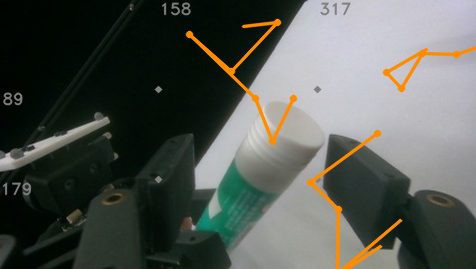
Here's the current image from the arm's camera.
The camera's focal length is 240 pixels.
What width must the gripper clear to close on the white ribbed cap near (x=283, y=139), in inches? about 1.0 inches
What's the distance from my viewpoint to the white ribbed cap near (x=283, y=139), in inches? about 3.4 inches
